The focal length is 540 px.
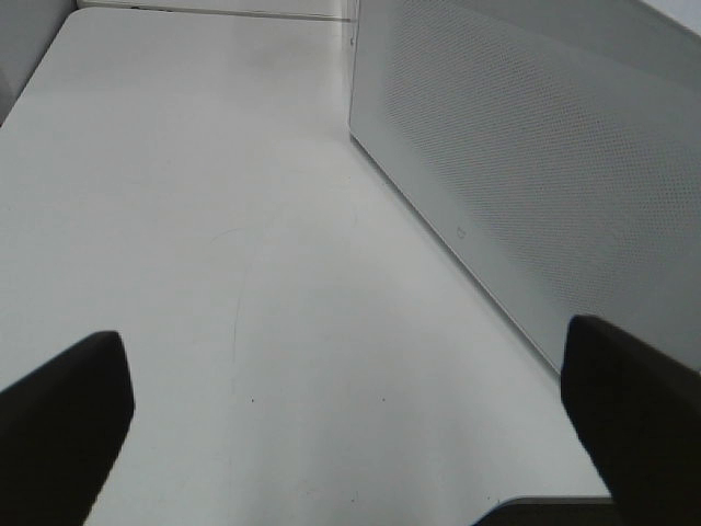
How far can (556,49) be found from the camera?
294 millimetres

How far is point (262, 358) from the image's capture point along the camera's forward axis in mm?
392

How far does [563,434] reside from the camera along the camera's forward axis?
0.372 metres

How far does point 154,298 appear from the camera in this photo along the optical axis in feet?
1.370

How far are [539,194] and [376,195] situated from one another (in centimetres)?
18.4

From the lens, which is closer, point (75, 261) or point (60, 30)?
point (75, 261)

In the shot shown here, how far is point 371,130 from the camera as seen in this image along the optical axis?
50.5 centimetres

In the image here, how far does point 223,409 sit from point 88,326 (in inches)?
4.82

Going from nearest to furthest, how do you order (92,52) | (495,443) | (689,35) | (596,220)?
(689,35)
(596,220)
(495,443)
(92,52)

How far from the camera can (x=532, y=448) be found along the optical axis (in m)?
0.364

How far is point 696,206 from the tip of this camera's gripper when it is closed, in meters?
0.219

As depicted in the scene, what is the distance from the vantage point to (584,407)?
0.114 m

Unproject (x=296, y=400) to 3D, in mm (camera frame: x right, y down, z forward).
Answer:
(-36, 111, 374)

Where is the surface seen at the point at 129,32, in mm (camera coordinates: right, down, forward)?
(-258, -244, 644)

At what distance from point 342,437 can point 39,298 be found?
0.818 feet

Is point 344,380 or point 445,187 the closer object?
point 344,380

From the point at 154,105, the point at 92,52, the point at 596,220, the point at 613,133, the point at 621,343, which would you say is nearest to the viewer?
the point at 621,343

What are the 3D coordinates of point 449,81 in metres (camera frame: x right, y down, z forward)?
(0.071, -0.110, 0.380)

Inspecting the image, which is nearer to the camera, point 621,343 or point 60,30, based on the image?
point 621,343

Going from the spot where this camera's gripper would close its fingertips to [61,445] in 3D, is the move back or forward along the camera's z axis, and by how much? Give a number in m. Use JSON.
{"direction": "back", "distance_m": 0.026}

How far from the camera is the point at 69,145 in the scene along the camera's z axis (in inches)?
20.35

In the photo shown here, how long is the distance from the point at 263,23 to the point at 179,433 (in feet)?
1.669

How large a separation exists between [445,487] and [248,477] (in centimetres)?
12.5

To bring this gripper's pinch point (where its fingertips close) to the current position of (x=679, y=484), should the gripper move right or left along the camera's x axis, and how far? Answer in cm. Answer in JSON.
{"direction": "right", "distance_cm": 5.2}

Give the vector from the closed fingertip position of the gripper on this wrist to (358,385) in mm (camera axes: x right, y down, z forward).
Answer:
(7, 72, 263)

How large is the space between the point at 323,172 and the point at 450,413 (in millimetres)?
251

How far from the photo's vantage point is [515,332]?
1.380ft
